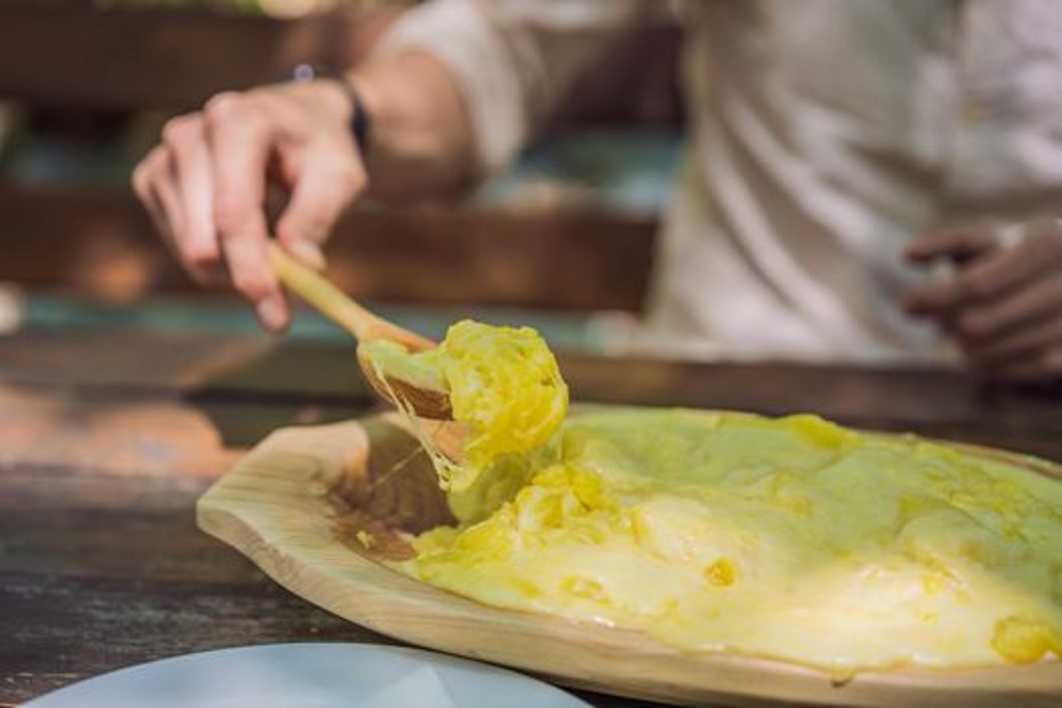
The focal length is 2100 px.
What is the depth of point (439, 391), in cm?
98.0
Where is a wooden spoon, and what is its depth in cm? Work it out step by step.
Location: (365, 334)
Opposite edges: (272, 243), (452, 417)
Size in the image = √((452 − 272)² + (417 − 243)²) = 250 px
Actual size ≈ 13.0 cm
Distance = focal length × actual size / size in the image = 2100 × 13.0 / 250 = 109.2 cm
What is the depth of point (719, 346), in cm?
159.2
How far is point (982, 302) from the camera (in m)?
1.332
